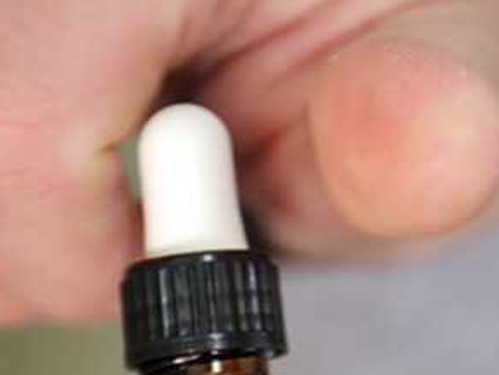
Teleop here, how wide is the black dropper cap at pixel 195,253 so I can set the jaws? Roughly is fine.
2 cm
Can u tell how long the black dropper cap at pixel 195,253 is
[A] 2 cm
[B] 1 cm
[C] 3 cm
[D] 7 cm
C
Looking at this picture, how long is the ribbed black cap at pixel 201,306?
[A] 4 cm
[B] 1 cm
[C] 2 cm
C
